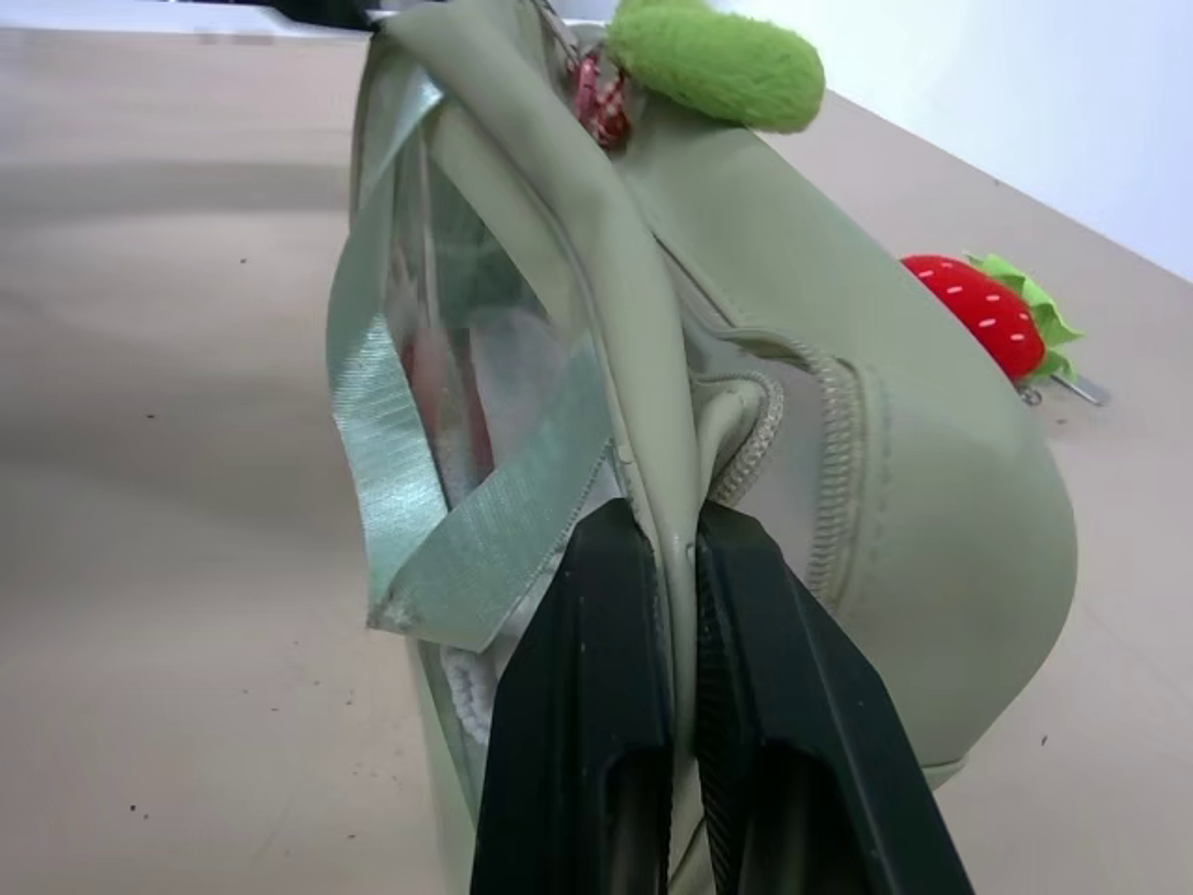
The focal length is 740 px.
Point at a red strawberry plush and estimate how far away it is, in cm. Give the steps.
Location: (992, 312)
Endpoints: (937, 255), (1039, 364)
Size in the image = √((1039 − 937)² + (364 − 255)²) = 149 px
True size ≈ 7.7 cm
Depth = focal length × true size ÷ size in the image = 740 × 7.7 ÷ 149 = 38.2 cm
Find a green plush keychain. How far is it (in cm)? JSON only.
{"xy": [739, 69], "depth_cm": 15.6}
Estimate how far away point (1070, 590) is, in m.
0.108
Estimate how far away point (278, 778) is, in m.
0.191
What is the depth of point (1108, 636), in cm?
26.8
